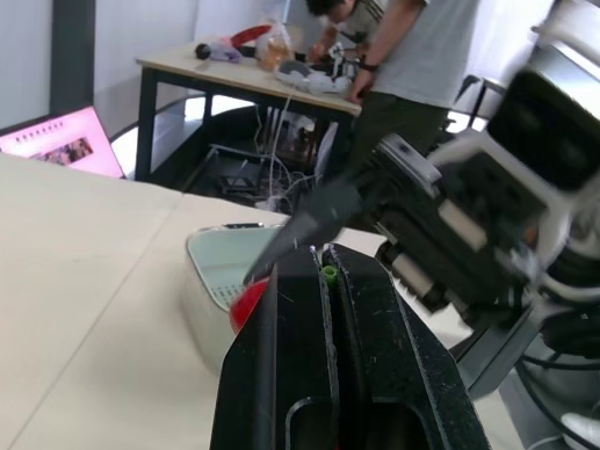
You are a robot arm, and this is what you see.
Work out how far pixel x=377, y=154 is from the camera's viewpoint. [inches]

Estimated at 6.8 inches.

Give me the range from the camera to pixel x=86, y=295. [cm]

Roughly 43.5 centimeters.

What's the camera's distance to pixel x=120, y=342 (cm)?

It's about 39.3 centimeters away.

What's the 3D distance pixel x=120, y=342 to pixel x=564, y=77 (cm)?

Around 37.8 centimeters, point to point.

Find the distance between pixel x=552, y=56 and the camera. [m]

It's 0.137 meters away.

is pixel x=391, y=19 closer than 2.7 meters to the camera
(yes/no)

Yes

